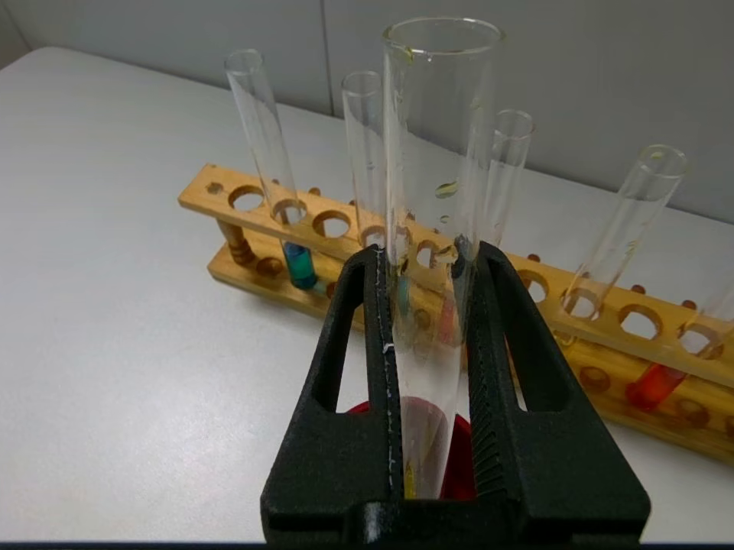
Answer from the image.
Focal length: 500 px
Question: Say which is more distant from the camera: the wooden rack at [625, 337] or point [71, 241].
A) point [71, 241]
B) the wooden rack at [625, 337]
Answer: A) point [71, 241]

